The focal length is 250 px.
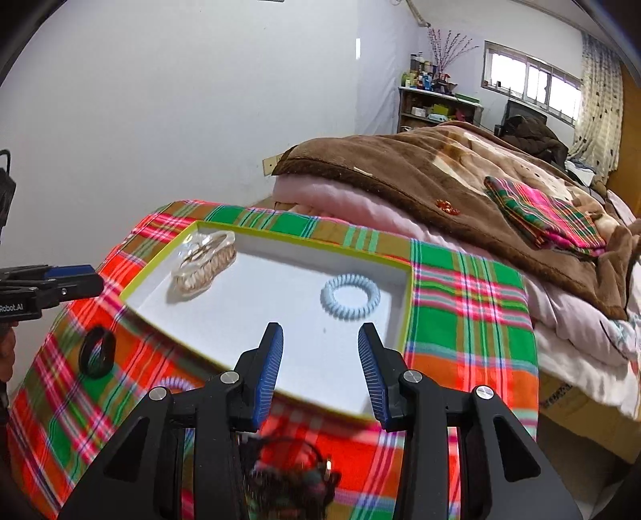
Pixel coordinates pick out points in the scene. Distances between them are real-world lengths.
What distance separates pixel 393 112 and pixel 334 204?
6.312 ft

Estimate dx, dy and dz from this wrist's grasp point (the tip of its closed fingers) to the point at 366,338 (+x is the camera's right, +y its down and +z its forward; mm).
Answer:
(20, -6, -27)

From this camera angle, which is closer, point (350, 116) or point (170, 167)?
point (170, 167)

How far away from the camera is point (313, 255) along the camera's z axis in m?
0.265

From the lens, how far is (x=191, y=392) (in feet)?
0.233

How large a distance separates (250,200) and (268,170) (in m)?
0.182

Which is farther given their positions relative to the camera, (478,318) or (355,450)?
(478,318)

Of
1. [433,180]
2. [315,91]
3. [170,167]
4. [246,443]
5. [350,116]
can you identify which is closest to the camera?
[246,443]

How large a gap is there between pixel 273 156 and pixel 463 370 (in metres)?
1.239

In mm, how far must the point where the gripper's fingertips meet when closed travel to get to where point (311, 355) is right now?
77

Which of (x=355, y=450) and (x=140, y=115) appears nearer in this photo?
(x=355, y=450)

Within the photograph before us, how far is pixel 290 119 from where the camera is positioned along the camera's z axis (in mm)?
1110

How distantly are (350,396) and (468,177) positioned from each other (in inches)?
25.67

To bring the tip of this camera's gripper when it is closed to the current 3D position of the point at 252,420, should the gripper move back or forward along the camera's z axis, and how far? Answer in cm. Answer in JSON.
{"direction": "back", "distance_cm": 6.6}

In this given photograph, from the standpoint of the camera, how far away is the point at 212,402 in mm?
63

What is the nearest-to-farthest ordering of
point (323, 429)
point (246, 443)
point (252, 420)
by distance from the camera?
point (252, 420)
point (246, 443)
point (323, 429)

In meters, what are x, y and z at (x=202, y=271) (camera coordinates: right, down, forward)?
(-0.122, 0.003, 0.239)

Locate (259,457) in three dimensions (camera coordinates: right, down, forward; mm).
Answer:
(-41, 130, 129)

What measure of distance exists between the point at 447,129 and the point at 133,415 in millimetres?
1261

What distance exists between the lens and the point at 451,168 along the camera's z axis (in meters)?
0.553

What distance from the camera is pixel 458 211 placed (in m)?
0.429

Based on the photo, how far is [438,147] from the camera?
0.618 metres

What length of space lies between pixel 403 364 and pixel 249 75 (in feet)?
3.895

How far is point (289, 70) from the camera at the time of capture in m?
0.923

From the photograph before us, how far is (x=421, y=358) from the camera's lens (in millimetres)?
189

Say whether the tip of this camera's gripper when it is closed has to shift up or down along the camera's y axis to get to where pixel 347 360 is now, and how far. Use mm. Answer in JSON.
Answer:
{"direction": "down", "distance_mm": 39}

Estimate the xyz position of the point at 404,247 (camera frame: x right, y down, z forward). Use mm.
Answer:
(107, -26, 294)
